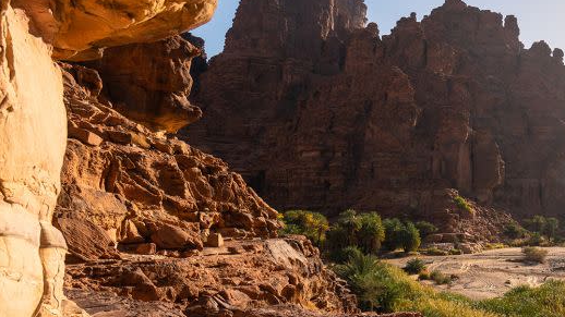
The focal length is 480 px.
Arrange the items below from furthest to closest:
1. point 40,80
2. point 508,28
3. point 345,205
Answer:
point 508,28 → point 345,205 → point 40,80

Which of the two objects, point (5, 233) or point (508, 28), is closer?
point (5, 233)

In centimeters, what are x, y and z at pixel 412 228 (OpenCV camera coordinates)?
(1016, 540, 3595)

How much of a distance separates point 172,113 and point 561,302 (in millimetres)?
14993

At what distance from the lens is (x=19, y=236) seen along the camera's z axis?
258 cm

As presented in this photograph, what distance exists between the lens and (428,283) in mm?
23798

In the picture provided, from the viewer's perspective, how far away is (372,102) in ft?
183

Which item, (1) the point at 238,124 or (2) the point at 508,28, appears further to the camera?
(2) the point at 508,28

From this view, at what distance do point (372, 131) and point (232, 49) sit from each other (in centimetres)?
2428

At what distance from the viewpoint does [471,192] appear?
52146 mm

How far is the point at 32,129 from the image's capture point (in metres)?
2.98

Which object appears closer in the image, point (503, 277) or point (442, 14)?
point (503, 277)

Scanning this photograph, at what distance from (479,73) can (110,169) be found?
69162 millimetres

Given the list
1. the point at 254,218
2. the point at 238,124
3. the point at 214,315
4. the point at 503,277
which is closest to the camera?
the point at 214,315

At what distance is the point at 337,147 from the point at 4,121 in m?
51.0

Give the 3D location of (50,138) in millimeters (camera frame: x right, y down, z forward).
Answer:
(-1396, -102, 3206)

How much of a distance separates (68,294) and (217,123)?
54802 millimetres

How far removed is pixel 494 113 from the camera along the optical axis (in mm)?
66047

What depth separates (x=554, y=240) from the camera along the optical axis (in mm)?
44831

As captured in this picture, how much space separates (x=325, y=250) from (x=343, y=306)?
17194mm

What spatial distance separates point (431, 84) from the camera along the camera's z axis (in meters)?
59.9

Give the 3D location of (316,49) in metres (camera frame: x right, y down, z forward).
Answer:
(5.07, -14.73, 67.86)

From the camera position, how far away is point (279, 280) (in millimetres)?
9073
